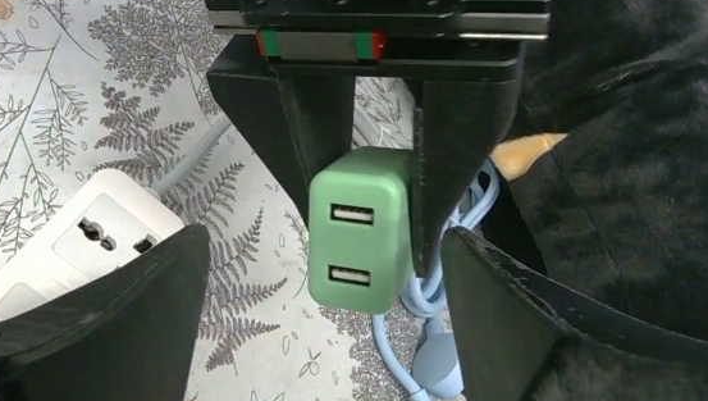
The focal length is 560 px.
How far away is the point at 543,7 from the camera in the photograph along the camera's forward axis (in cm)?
11.5

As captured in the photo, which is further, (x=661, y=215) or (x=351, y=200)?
(x=661, y=215)

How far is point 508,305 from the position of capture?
3.77 inches

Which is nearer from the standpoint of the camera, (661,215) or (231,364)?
(231,364)

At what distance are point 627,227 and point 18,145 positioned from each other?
0.345 m

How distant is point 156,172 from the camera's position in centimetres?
28.4

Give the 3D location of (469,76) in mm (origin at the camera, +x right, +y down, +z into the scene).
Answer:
(25, -28, 123)

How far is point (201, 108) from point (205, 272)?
7.71 inches

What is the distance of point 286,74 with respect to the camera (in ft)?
0.454

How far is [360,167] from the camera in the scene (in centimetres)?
15.6

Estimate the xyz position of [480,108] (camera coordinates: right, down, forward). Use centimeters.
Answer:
(2.9, -2.1, 12.9)

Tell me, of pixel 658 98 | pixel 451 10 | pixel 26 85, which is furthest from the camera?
pixel 658 98

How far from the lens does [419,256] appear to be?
6.86 inches

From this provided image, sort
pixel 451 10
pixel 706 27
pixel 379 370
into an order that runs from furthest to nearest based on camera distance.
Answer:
pixel 706 27
pixel 379 370
pixel 451 10

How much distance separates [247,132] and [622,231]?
286 mm

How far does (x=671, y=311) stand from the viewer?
332 mm

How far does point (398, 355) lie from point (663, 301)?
0.158 meters

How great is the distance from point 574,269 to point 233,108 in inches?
11.19

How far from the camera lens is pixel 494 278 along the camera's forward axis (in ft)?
0.344

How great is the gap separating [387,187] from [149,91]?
204mm

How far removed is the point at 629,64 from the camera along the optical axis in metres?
0.380

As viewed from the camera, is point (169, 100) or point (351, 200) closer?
point (351, 200)

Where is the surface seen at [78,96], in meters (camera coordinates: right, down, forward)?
(-0.139, -0.052, 0.270)
